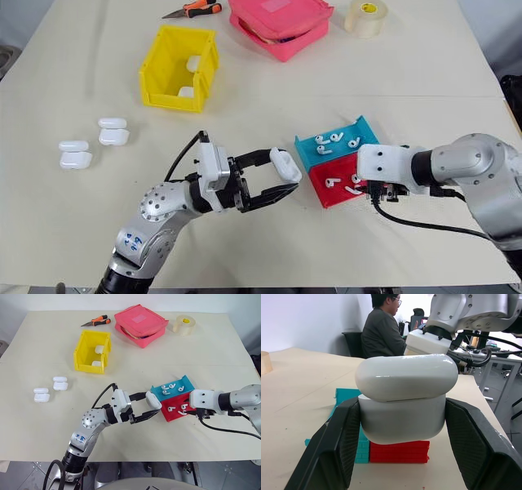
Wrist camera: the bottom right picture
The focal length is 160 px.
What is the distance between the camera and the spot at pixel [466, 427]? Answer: 7.0 centimetres
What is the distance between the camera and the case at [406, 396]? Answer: 8.0 centimetres
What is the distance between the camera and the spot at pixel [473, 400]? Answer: 40.2 centimetres
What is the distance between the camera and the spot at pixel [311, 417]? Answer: 28.1 centimetres
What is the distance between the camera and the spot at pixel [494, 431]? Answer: 6.2 centimetres
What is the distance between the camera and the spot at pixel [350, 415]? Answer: 7.6 centimetres
